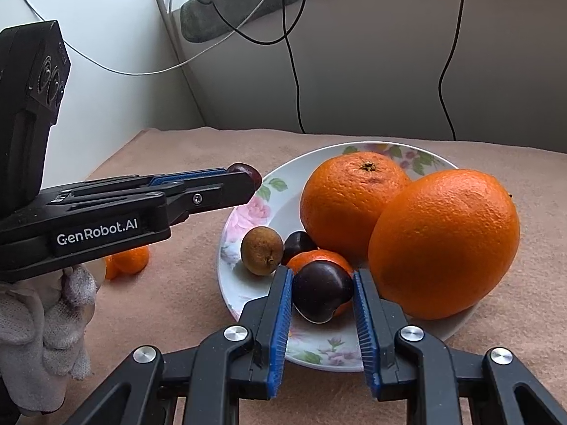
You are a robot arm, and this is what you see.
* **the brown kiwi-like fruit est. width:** 2.6 centimeters
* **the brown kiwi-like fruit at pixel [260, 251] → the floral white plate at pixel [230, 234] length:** 4.0 centimeters
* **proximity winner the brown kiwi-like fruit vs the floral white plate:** The brown kiwi-like fruit
